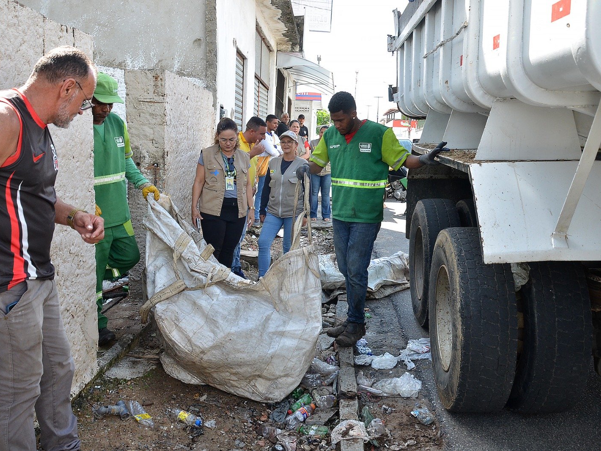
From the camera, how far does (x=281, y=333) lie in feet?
10.2

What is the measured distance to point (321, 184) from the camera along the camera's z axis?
31.6 ft

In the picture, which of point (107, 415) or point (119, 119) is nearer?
point (107, 415)

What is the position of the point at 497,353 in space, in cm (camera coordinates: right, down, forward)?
(96, 62, 265)

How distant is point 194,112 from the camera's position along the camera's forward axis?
568 cm

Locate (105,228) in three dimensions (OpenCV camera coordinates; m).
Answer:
(-1.34, 0.02, 3.67)

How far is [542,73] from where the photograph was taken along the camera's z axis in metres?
2.06

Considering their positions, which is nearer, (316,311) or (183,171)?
(316,311)

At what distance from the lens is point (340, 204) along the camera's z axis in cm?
410

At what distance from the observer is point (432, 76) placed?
13.7ft

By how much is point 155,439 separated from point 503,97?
248 cm

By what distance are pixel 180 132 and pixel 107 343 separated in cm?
220

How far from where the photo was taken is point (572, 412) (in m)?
3.07

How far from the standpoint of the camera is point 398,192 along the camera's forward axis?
47.6ft

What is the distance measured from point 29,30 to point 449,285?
2426 mm

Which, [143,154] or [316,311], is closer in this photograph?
[316,311]

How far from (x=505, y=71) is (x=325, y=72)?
1580cm

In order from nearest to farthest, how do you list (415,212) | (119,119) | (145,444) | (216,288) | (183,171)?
(145,444)
(216,288)
(119,119)
(415,212)
(183,171)

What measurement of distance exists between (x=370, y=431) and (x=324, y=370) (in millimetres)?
811

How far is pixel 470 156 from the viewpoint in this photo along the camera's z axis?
10.3ft

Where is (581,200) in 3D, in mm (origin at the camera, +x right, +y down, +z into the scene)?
(1197, -107, 2329)

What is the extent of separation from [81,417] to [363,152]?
2.52 metres

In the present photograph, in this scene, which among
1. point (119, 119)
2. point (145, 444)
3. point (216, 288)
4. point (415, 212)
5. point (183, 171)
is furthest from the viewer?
point (183, 171)
